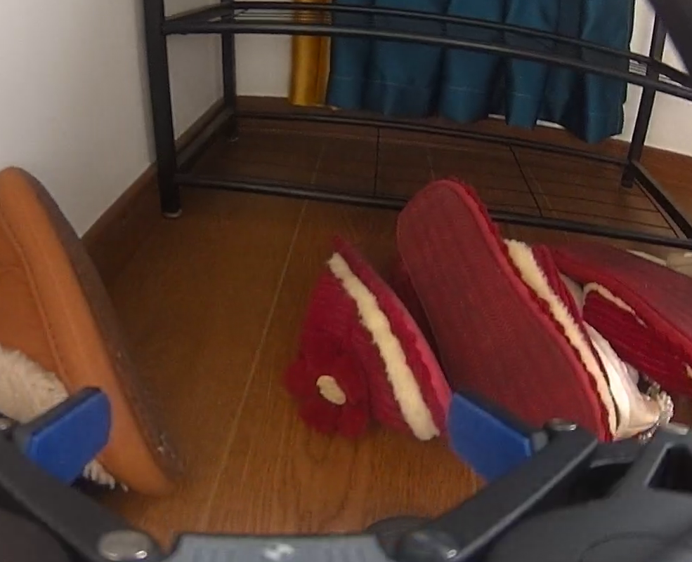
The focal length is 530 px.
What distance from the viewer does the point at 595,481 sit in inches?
3.51

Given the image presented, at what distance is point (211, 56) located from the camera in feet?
2.68

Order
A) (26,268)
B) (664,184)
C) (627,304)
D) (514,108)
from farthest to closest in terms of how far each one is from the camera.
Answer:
(664,184), (514,108), (627,304), (26,268)

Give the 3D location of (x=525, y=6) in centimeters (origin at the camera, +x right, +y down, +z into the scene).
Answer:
(31.9, -45.7, 76.6)

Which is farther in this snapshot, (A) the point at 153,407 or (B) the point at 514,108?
(B) the point at 514,108

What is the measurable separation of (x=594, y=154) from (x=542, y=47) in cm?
23.1

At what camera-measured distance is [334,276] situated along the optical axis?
1.459ft

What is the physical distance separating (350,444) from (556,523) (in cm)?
35.6

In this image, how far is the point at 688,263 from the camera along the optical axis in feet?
1.56

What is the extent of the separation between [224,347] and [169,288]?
0.12 meters

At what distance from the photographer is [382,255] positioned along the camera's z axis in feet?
2.11

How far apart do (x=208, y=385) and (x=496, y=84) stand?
71.0 cm

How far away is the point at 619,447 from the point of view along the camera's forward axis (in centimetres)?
9.3

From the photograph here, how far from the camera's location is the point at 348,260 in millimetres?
465

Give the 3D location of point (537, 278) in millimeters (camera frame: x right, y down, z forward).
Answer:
(149, -1, 388)

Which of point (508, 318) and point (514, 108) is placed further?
point (514, 108)

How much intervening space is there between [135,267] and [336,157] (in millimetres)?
401

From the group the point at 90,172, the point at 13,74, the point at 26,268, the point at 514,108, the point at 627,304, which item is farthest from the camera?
the point at 514,108

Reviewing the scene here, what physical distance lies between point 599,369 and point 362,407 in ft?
0.58

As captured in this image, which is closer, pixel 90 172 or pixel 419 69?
pixel 90 172

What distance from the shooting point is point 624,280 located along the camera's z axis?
451 millimetres

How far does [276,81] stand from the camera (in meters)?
0.92

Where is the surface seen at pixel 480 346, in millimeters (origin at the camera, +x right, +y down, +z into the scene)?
(106, 51, 399)
